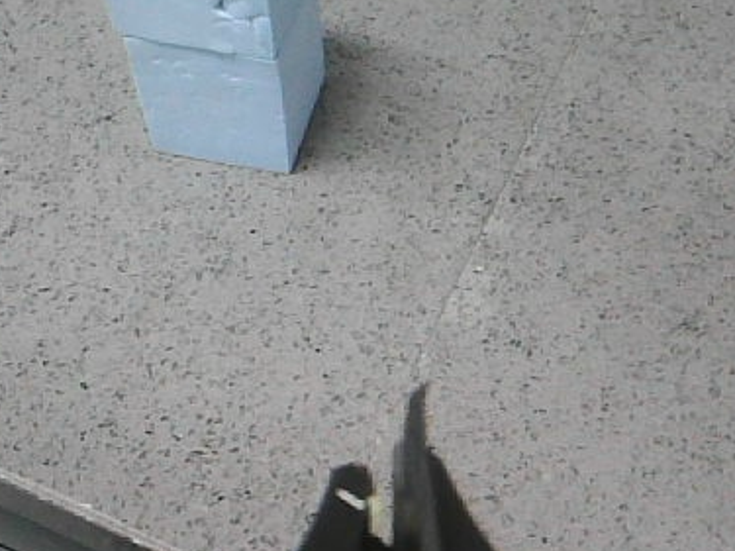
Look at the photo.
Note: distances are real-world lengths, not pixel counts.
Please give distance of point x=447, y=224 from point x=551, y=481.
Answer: approx. 110 millimetres
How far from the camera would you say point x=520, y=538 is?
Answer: approx. 307 millimetres
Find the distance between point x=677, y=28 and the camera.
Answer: approx. 444 millimetres
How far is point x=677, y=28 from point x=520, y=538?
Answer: approx. 257 millimetres
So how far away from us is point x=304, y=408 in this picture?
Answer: approx. 333 millimetres
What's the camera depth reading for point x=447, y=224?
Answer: approx. 379 millimetres
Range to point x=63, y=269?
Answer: approx. 366 millimetres
